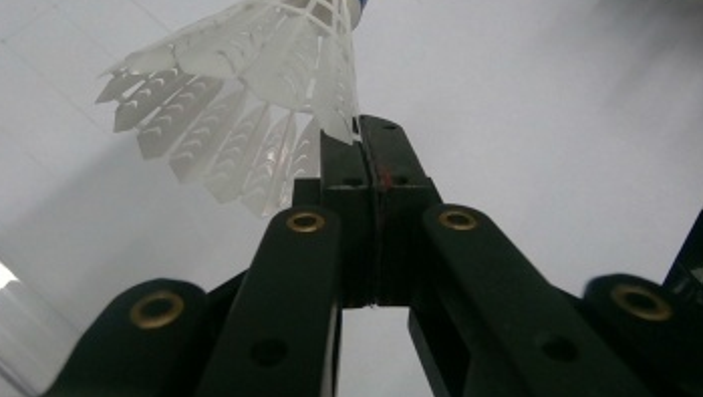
Prompt: Please tell me whether the surface at (x=472, y=89) or the shuttlecock at (x=254, y=77) is farther from the camera. Tell me briefly.
Response: The surface at (x=472, y=89), by depth.

Prompt: How much distance separates the camera from the surface at (x=422, y=71)? Tell me briefly.
Response: The surface at (x=422, y=71) sits about 25.2 cm away.

Prompt: Please compare the surface at (x=500, y=33) and the surface at (x=260, y=81) and say which is nearer to the camera. Tell me briefly.
Response: Going with the surface at (x=260, y=81).

Prompt: In this picture, how far from the camera is the surface at (x=228, y=53)? Tell me briefly.
Response: Somewhere near 10.4 cm.

Prompt: Tell me the distance from the viewpoint to the surface at (x=629, y=391). Tell me briefly.
Response: Looks like 4.8 cm.

Prompt: Tell me how far into the scene the surface at (x=91, y=160) sits, measured from the camera. Tell me briefly.
Response: That's 20.2 cm.

